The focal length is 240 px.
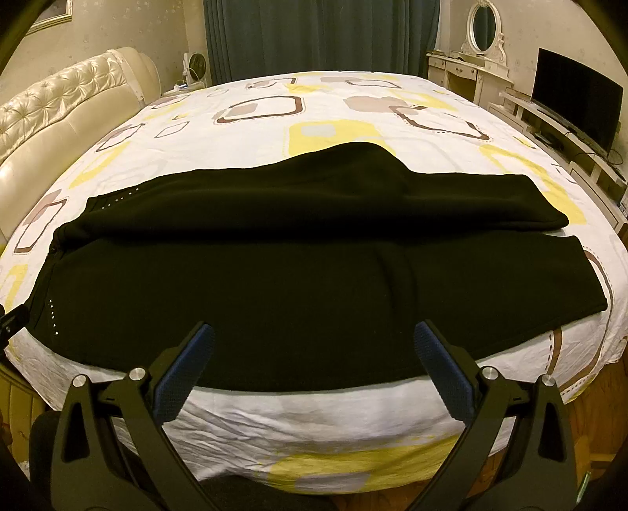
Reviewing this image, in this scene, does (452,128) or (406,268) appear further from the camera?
(452,128)

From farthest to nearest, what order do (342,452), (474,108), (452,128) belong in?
(474,108) → (452,128) → (342,452)

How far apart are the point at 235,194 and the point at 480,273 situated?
24.6cm

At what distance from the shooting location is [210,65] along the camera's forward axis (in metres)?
2.022

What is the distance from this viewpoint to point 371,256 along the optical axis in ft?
0.660

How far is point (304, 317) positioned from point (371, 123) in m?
0.445

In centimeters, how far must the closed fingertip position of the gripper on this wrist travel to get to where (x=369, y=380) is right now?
5.9

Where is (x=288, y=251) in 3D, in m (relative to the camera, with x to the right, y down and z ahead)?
(-0.023, -0.002, 0.209)

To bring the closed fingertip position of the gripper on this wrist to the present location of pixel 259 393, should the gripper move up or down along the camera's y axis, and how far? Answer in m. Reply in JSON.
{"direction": "down", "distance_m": 0.056}

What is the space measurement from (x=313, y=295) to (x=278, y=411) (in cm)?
8.9

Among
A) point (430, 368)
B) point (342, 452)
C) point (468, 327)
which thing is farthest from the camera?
point (468, 327)

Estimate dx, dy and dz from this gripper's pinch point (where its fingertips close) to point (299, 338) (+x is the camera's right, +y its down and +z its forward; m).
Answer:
(-0.011, 0.021, 0.030)

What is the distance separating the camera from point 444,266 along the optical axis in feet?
0.627

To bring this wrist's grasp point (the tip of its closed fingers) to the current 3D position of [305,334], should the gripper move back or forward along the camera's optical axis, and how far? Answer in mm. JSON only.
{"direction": "forward", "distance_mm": 32}

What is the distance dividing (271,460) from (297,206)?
0.214m

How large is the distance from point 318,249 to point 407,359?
11.5 cm

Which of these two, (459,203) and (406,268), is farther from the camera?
(459,203)

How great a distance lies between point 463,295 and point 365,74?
55.16 inches

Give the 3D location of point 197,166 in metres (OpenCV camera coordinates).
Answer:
(-0.199, -0.148, 0.358)

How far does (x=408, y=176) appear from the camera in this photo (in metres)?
0.245

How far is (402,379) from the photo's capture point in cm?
13.8

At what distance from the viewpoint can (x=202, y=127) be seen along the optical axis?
0.523m

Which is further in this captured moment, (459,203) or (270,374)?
(459,203)

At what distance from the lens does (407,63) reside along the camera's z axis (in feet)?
6.838

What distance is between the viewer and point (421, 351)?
99 mm

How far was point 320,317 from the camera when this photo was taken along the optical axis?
0.554 feet

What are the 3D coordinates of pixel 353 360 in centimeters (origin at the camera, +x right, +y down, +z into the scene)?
(2.6, 7.1, 14.8)
